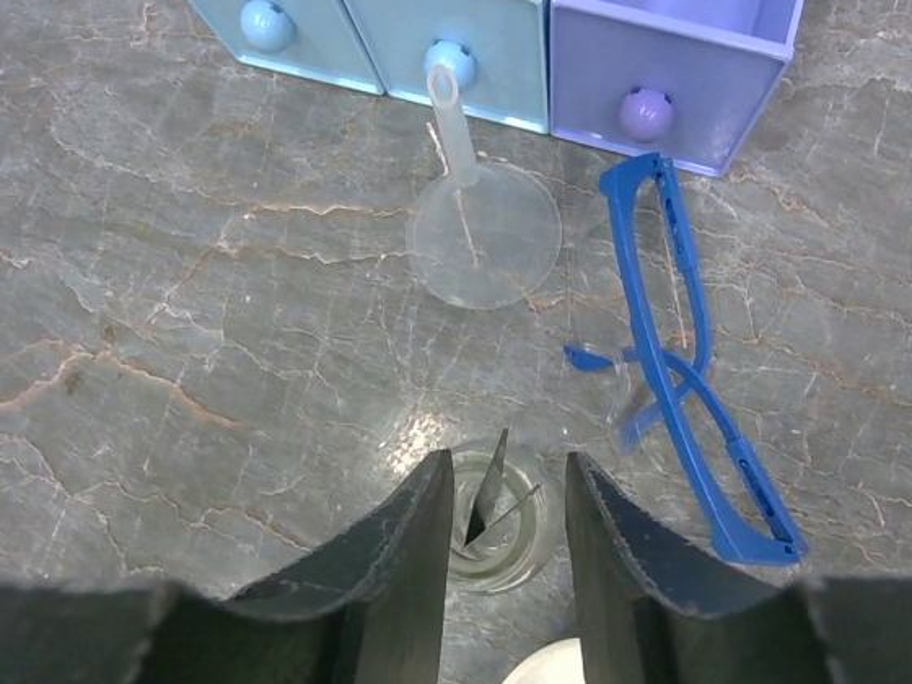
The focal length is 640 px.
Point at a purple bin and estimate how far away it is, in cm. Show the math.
Location: (668, 69)
Edge pixels: (551, 81), (777, 81)
Size in the image = 777 - 551 = 226 px
Physical size ≈ 7.8 cm
Depth = focal length * physical size / size in the image = 640 * 7.8 / 226 = 22.1 cm
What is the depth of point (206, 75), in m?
0.285
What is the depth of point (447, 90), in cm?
16.7
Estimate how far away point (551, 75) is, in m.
0.227
